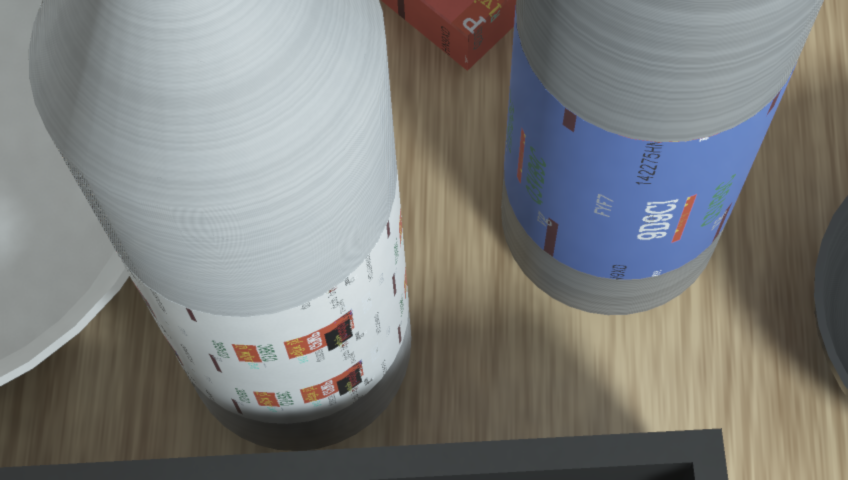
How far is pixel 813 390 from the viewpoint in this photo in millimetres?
566

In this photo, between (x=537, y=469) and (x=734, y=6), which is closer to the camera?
(x=734, y=6)

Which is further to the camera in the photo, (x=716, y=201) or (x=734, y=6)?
(x=716, y=201)

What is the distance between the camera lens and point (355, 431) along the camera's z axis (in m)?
0.560

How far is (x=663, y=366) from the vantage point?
0.571 meters

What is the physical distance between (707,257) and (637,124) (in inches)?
6.01

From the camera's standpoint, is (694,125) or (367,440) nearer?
(694,125)

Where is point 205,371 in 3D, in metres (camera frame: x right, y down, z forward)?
(-0.072, 0.043, 0.484)

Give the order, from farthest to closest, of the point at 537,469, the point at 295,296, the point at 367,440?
the point at 367,440
the point at 537,469
the point at 295,296

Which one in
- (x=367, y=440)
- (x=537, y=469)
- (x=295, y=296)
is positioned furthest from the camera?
(x=367, y=440)

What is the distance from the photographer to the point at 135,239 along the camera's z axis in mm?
379

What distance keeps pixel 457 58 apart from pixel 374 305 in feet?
0.611

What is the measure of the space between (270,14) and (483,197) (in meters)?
0.284

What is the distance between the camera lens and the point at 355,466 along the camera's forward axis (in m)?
0.482

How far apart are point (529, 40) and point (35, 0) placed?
28.4 cm

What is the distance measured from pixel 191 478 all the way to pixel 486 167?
19.2 cm

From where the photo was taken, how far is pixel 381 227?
42.3 cm

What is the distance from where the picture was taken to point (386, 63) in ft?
1.211

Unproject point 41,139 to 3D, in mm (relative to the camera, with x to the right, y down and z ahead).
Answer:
(-158, -41, 609)

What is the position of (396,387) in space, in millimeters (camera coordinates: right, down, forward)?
(-10, 56, 563)

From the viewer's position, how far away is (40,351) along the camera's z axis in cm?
53.4

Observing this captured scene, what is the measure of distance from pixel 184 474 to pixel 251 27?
207 mm

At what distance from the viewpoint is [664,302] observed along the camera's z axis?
22.78 inches
